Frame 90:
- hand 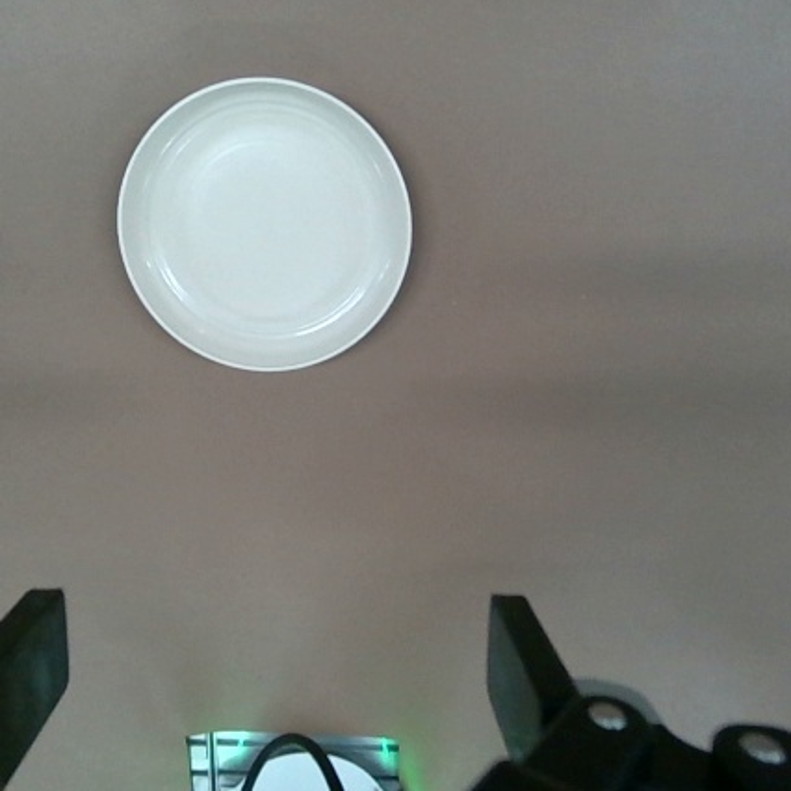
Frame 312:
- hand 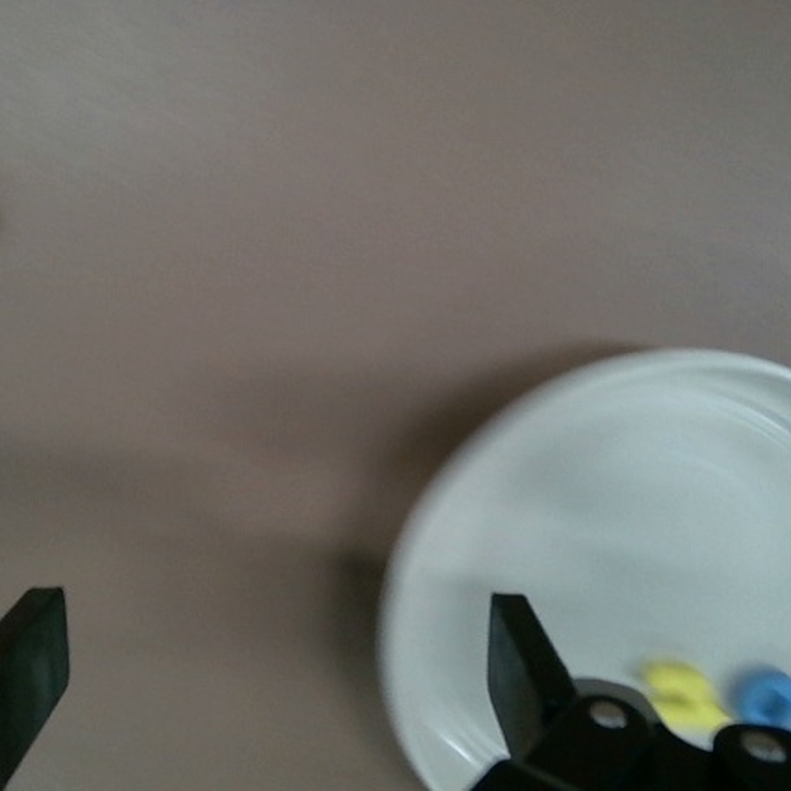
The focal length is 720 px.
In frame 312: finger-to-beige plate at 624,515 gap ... 15.1cm
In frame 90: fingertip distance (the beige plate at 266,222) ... 37.0cm
